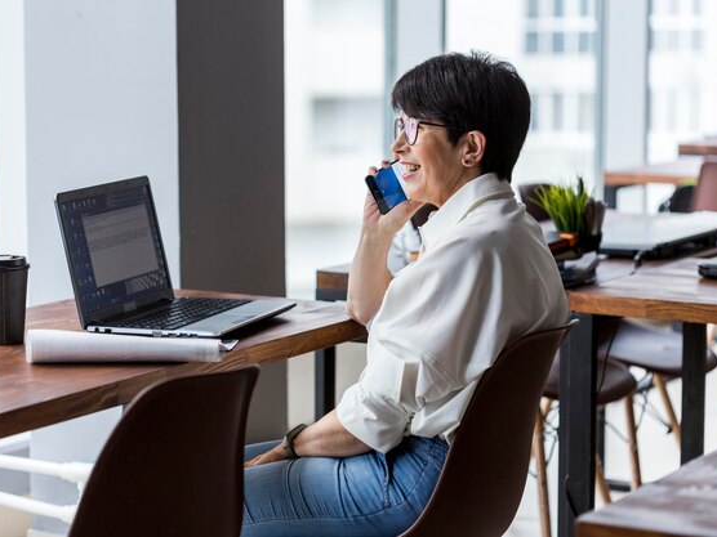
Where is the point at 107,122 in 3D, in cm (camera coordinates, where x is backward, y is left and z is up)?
(-476, 63, 37)

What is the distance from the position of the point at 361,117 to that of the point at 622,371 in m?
3.14

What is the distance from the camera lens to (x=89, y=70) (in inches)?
187

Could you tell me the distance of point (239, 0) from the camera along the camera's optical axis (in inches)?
191

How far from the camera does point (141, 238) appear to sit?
3.57 meters

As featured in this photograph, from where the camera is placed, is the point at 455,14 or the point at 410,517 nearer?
the point at 410,517

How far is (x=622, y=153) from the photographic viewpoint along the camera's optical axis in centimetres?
1055

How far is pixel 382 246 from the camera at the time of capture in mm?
3562

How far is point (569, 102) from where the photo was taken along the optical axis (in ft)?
33.0

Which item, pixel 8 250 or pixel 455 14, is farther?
pixel 455 14

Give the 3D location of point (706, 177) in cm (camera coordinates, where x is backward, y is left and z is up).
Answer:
(-699, -129, 34)

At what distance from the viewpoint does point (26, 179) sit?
16.0 ft

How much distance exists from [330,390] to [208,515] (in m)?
1.51

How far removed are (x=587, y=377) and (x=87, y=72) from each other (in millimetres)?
1574

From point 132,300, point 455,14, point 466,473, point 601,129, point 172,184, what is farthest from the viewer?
point 601,129

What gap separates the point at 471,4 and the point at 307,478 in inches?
234

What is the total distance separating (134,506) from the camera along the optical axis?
238cm

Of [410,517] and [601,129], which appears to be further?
[601,129]

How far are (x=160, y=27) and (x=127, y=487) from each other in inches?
94.7

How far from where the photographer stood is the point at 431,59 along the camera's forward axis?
311 centimetres

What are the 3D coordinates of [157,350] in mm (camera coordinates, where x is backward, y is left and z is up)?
(-3002, 319, -131)

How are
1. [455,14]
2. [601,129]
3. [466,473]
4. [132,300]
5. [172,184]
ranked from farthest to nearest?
[601,129] > [455,14] > [172,184] > [132,300] > [466,473]

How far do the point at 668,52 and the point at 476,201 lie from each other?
26.3 feet
